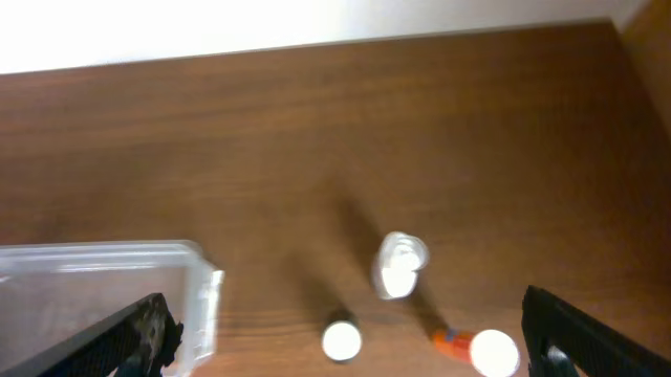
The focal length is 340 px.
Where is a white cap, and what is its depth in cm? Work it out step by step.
Location: (341, 338)
Opposite edges: (322, 340), (361, 340)
Size in pixels = 361 - 322 = 39 px
Actual size ≈ 3.3 cm
Depth = focal length · actual size / size in pixels = 340 · 3.3 / 39 = 28.8 cm
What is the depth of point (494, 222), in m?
0.432
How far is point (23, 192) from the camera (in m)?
0.460
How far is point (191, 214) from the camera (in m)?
0.444
